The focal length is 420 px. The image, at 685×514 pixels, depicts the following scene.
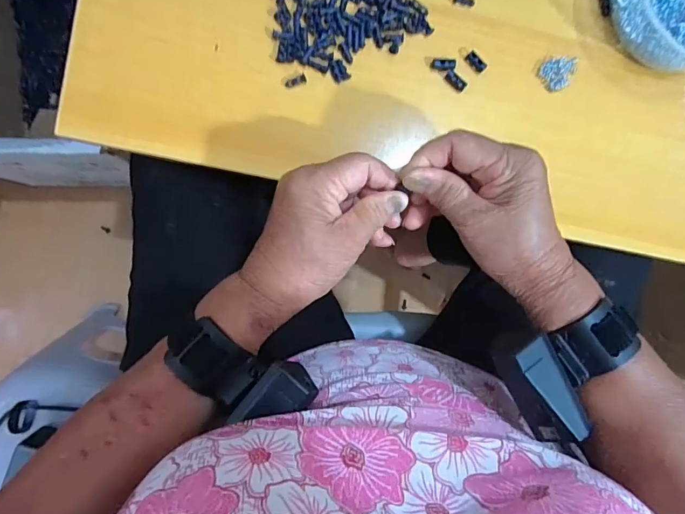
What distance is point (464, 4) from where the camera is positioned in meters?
0.339

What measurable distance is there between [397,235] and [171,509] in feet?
2.227

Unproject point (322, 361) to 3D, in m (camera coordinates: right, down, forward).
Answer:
(-0.015, 0.080, 0.323)

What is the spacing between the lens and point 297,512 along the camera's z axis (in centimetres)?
18.0

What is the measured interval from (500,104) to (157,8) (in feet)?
0.904

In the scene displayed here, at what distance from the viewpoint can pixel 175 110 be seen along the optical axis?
13.03 inches

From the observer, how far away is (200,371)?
25.8cm

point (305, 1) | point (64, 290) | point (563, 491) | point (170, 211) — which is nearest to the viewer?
point (563, 491)

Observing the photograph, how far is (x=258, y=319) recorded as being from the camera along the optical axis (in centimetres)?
26.5

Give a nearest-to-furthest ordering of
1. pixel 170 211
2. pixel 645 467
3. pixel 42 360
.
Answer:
pixel 645 467, pixel 170 211, pixel 42 360

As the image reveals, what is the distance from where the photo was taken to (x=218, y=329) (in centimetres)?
26.0

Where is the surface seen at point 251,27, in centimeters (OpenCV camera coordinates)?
(-6.9, -17.6, 32.7)

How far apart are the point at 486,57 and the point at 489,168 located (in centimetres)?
13.9

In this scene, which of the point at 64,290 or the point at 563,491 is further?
the point at 64,290

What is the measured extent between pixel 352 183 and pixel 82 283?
0.812m

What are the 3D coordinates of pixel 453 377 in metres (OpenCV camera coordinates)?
(0.084, 0.091, 0.316)

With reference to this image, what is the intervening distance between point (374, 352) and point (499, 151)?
0.572 feet

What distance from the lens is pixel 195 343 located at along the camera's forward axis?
10.12 inches

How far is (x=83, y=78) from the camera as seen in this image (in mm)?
326

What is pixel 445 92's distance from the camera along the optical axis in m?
0.343

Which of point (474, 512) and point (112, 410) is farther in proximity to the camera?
point (112, 410)

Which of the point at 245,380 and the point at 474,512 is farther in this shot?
the point at 245,380
